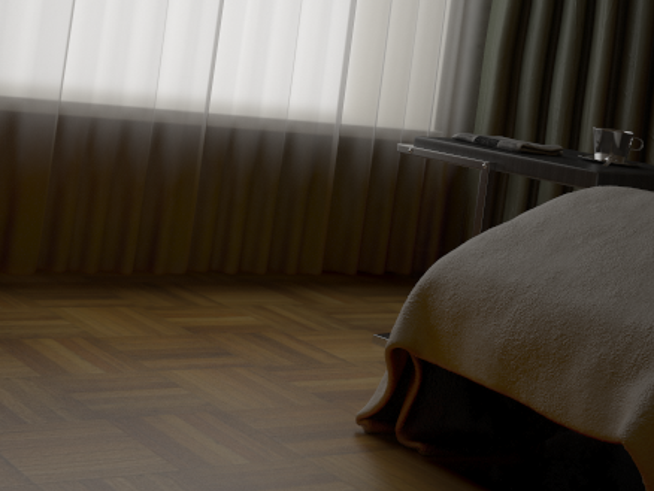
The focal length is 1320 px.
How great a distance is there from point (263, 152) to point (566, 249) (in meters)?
1.51

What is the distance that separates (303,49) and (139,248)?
0.75 m

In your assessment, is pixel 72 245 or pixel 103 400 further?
pixel 72 245

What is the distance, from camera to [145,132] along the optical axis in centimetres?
346

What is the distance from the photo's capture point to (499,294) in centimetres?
233

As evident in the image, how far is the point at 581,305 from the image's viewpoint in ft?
7.27

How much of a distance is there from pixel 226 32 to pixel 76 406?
1441mm

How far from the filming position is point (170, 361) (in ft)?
9.44

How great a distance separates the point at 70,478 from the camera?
2115mm

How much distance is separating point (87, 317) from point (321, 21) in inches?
45.1

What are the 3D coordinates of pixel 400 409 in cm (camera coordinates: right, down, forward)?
(14, 31, 263)

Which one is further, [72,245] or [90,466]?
[72,245]

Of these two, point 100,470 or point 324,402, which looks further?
point 324,402

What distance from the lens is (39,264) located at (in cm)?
342

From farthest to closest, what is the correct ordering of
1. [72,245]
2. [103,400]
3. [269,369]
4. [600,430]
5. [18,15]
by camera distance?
[72,245] > [18,15] > [269,369] > [103,400] > [600,430]

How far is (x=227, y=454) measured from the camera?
2.34m

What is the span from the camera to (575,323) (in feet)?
7.22

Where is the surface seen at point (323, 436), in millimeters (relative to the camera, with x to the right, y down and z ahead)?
(-10, 347, 2529)

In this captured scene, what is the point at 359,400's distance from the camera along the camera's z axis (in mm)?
2808

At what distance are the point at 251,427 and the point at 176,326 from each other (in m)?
0.74

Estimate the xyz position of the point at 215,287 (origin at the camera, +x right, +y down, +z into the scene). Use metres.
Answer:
(-0.31, 0.11, 3.73)

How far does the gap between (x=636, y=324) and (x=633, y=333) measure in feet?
0.06

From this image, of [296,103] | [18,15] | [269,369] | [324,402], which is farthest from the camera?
[296,103]
